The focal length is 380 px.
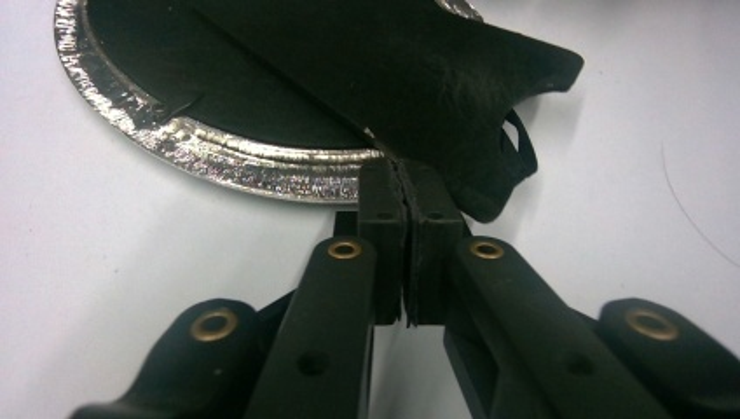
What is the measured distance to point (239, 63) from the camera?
12.3 centimetres

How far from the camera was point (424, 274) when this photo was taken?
2.85 inches

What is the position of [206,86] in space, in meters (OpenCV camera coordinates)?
(-0.050, -0.038, 0.116)

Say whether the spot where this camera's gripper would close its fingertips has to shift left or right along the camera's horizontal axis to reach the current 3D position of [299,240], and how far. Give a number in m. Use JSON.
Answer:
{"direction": "left", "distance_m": 0.025}

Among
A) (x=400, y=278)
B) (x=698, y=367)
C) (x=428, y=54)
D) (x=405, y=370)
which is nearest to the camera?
(x=698, y=367)

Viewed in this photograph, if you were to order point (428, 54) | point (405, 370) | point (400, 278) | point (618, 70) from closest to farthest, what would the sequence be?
point (400, 278) → point (405, 370) → point (428, 54) → point (618, 70)

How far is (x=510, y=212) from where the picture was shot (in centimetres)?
11.4

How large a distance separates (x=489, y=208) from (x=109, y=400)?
0.101 metres

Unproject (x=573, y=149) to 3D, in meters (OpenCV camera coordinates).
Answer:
(0.067, -0.020, 0.125)

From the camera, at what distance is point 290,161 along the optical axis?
0.102m

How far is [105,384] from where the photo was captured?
3.57 inches

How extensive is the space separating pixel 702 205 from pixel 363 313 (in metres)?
0.122

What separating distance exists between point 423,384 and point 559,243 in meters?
0.056

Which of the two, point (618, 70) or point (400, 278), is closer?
point (400, 278)

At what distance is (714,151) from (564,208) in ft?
0.197

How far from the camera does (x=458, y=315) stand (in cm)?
6.8

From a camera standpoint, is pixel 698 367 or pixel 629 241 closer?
pixel 698 367

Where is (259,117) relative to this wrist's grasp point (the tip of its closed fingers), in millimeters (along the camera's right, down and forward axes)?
(-37, -22, 1)

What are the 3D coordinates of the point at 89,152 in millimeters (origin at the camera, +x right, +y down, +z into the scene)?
(-90, -18, 120)

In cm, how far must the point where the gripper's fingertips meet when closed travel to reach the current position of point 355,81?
3.5

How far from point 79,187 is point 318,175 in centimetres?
7.6

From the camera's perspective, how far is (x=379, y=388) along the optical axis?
0.301ft

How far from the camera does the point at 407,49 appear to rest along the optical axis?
0.118 metres

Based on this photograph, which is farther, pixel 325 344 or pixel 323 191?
pixel 323 191

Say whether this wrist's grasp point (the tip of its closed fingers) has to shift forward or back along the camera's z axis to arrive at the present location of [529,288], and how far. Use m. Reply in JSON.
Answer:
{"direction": "back", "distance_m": 0.050}

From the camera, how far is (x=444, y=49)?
0.378 ft

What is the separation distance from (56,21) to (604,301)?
0.197m
